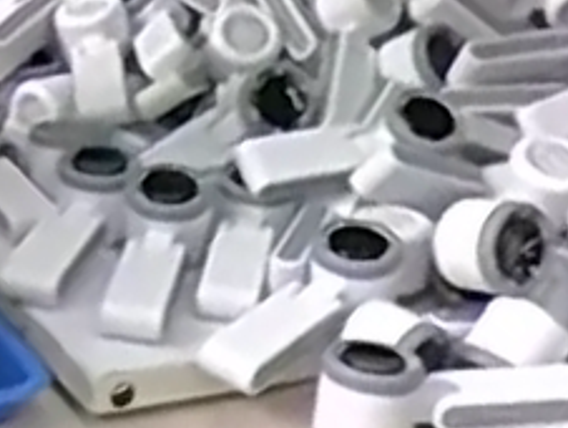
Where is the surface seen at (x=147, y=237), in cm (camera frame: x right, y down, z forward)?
(-9.1, 1.6, 96.3)

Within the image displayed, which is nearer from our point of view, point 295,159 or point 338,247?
point 338,247

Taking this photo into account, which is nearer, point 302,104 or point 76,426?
point 76,426

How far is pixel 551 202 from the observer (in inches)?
39.20

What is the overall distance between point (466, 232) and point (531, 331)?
0.248 ft

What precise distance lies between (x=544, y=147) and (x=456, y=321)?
0.482 feet

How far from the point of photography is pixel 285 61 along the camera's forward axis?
3.811 ft

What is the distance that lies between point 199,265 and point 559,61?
14.03 inches

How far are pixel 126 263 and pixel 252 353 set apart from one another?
0.11 metres

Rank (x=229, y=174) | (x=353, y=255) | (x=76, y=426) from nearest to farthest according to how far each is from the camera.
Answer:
(x=76, y=426) → (x=353, y=255) → (x=229, y=174)

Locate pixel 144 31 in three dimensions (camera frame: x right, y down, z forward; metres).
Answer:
(-0.117, -0.153, 1.226)

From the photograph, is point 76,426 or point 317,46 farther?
point 317,46

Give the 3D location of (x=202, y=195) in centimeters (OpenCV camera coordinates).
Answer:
(-5.6, -1.3, 99.8)

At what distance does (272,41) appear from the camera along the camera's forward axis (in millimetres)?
1186

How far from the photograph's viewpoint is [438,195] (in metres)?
1.00

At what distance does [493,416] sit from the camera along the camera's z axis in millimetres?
858

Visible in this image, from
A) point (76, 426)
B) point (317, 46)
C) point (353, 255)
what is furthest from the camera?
point (317, 46)

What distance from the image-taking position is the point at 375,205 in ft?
3.29

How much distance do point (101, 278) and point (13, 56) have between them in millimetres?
328

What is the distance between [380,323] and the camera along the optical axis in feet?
3.02

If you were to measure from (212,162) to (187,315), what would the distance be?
0.21 metres

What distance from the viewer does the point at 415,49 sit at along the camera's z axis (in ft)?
3.86

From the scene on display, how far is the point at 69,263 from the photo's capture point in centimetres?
95.1
